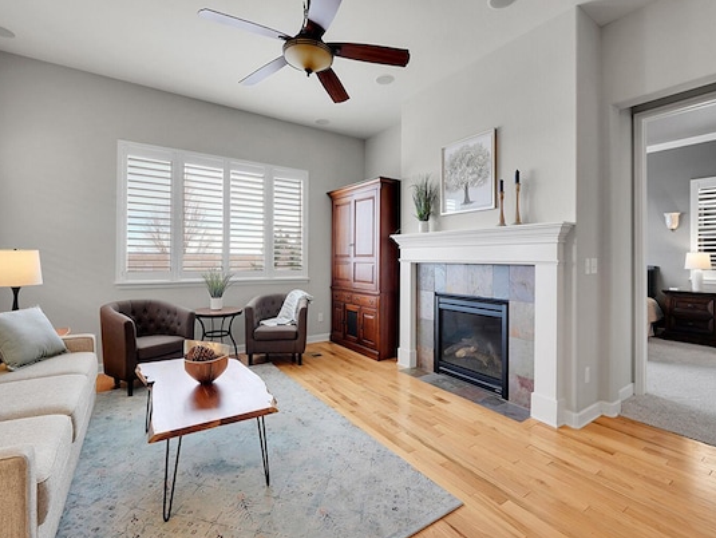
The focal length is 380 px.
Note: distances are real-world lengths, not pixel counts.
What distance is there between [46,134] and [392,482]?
4.54 meters

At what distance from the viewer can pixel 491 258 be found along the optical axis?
132 inches

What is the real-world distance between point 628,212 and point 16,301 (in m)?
5.29

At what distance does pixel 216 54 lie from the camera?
3.57 m

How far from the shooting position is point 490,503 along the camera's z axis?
1989mm

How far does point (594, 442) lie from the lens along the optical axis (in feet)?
8.62

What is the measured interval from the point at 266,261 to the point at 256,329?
1177 mm

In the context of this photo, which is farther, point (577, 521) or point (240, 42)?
point (240, 42)

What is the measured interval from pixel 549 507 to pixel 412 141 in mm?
3657

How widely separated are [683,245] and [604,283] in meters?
4.08

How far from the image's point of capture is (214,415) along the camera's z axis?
77.0 inches

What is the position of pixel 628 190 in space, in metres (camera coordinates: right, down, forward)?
(2.33, -0.68, 3.17)

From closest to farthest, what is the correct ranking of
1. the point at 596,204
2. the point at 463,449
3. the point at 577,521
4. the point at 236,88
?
the point at 577,521
the point at 463,449
the point at 596,204
the point at 236,88

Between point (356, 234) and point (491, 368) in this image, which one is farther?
point (356, 234)

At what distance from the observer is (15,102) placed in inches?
146

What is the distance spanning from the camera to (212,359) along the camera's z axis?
93.4 inches

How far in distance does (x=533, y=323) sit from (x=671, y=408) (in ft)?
4.43

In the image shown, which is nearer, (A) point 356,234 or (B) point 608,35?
(B) point 608,35

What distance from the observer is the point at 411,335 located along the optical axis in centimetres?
432

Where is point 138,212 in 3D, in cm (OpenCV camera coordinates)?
(-250, -66, 434)

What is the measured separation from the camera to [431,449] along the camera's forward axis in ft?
8.32

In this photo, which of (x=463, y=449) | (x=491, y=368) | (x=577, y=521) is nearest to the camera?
(x=577, y=521)

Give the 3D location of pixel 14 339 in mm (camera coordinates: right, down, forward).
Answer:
(-2293, 463, 2600)
